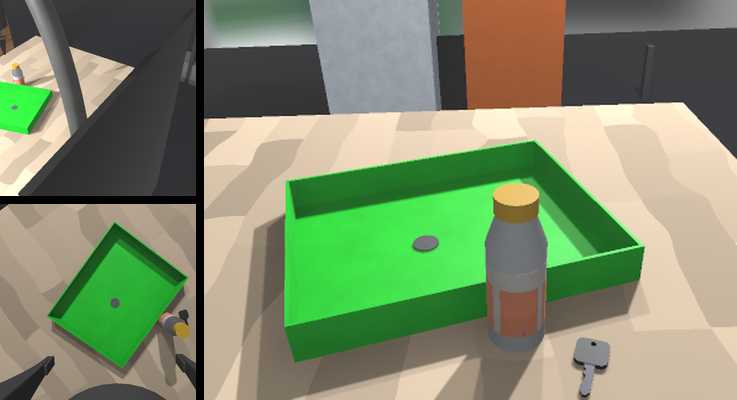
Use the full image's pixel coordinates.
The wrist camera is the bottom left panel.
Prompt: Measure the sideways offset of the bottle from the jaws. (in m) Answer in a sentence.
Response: The side offset from the fingertips to the bottle works out to 0.12 m to the right.

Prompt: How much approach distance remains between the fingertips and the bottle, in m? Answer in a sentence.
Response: The forward distance from the fingertips along the approach axis to the bottle is 0.19 m.

